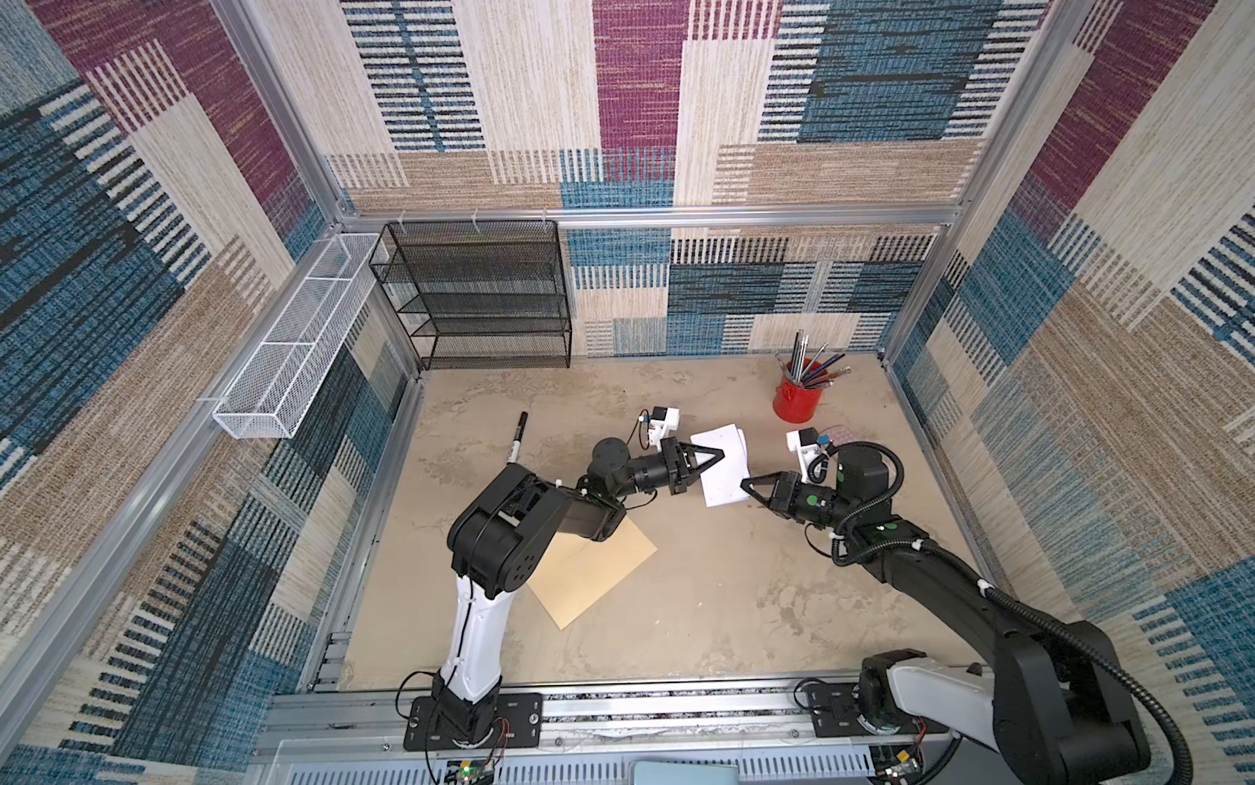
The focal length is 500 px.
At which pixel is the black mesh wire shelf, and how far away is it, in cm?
(465, 289), 110.9 cm
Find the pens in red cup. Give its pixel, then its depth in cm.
(809, 370), 106.8 cm
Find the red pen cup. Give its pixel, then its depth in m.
(794, 401), 1.066 m
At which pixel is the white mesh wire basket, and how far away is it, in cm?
(273, 391), 71.5 cm
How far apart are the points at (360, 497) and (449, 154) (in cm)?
69.5
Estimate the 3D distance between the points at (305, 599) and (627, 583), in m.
0.554
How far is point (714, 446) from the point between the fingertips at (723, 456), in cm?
2.2
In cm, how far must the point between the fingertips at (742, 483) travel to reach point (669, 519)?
18.8
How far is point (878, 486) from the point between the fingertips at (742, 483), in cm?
22.7
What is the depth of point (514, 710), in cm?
75.6
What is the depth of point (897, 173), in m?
0.917
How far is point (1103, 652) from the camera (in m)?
0.426
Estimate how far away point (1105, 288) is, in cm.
68.5
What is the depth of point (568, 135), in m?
0.847
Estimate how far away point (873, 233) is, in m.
1.015
